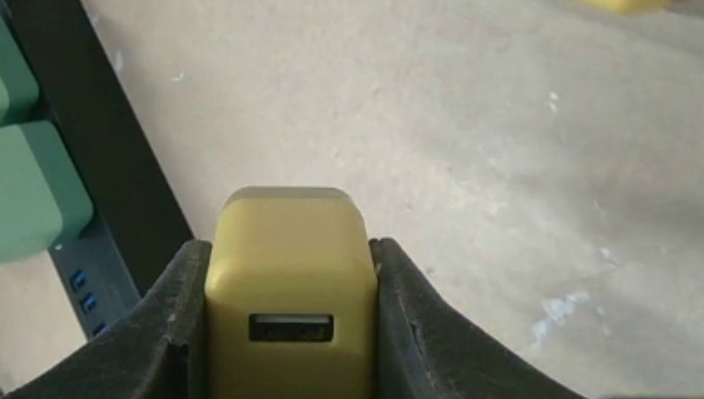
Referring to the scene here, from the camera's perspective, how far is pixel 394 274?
4.79 inches

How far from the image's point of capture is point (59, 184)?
0.873 feet

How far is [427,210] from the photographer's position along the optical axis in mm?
214

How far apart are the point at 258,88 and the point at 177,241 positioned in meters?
0.067

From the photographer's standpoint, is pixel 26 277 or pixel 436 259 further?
pixel 26 277

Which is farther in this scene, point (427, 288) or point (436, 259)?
point (436, 259)

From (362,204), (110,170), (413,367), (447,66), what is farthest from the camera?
(110,170)

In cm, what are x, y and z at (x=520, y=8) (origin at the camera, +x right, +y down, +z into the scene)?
(3.8, -4.4, 18.4)

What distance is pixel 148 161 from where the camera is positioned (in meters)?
0.290

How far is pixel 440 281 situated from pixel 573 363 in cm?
4.0

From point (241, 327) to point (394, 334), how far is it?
2.8 cm

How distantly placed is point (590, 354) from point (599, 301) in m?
0.014

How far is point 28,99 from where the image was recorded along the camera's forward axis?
0.909 feet

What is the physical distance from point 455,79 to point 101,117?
5.81 inches

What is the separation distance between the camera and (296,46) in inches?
9.20

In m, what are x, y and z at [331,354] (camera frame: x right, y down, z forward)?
(-0.003, 0.023, 0.117)

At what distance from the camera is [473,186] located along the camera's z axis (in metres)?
0.203

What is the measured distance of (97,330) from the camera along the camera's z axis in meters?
0.290

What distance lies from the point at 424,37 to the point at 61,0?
167mm

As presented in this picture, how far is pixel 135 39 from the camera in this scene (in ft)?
0.939

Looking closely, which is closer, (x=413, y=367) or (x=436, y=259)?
(x=413, y=367)

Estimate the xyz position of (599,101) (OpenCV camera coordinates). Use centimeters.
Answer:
(5.4, -2.2, 17.6)

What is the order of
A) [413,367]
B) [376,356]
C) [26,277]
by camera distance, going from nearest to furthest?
[413,367], [376,356], [26,277]
